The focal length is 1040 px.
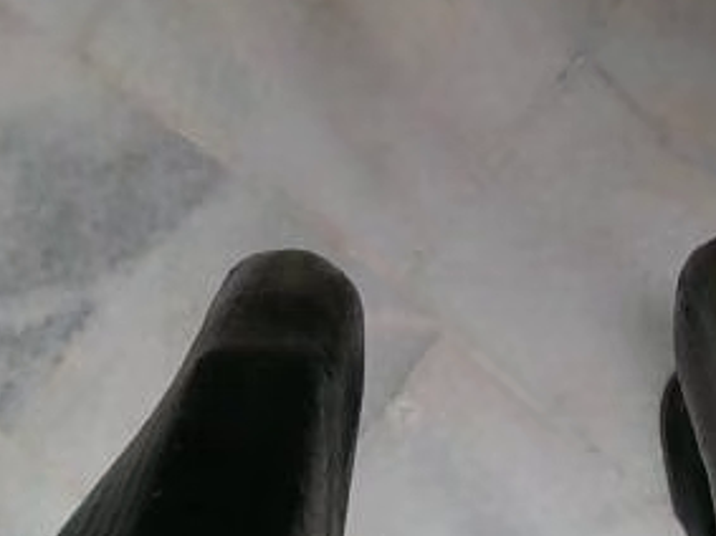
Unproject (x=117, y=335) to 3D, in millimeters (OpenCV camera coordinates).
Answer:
(-163, 46, 724)

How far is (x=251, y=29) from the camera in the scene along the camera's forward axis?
687 mm

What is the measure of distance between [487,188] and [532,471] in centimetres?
18.6

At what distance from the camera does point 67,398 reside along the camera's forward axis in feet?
2.416

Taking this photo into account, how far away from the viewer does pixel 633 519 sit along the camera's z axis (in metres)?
0.644

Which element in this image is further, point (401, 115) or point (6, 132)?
point (6, 132)

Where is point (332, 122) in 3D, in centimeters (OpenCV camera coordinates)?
(-1.5, -9.6, 67.8)

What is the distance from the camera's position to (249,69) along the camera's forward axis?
0.689 m

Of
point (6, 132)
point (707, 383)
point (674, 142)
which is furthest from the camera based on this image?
point (6, 132)

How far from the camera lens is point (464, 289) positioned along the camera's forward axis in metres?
0.663

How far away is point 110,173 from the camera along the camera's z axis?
0.718 meters

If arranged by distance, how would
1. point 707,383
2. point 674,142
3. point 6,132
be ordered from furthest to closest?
point 6,132 > point 674,142 > point 707,383

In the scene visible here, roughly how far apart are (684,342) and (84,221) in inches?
26.10

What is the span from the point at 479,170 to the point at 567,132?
6.2 centimetres

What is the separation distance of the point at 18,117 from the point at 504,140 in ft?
1.113

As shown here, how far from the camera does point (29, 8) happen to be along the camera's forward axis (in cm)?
72.5

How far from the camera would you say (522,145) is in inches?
25.57

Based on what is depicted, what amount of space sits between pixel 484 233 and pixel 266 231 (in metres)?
0.146

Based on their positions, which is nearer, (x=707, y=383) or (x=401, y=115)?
(x=707, y=383)

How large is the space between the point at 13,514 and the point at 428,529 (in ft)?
0.982

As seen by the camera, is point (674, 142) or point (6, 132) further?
point (6, 132)

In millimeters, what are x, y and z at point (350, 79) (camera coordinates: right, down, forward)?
(-4, -124, 673)

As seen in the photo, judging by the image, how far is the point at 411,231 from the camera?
2.196 feet
